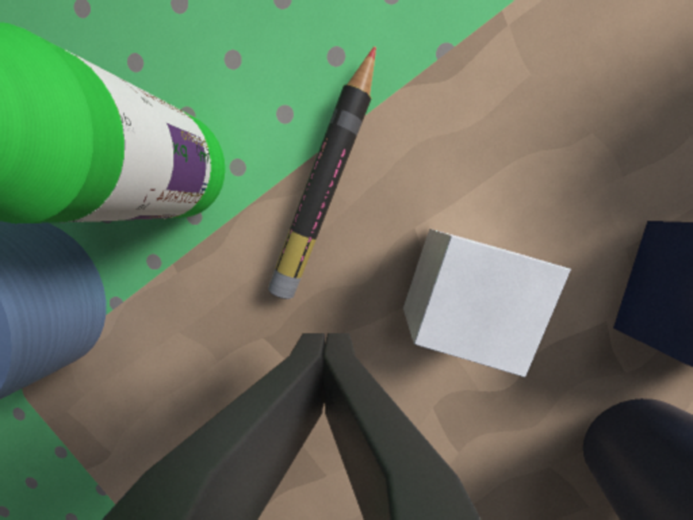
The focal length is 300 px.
Can you tell me which is farther away, the bottle at pixel (94, 142) or point (387, 202)? point (387, 202)
between the marker at pixel (324, 180) and the cube at pixel (481, 301) which is further from camera the marker
Please report the distance between the lens and point (422, 427). 17.5 centimetres
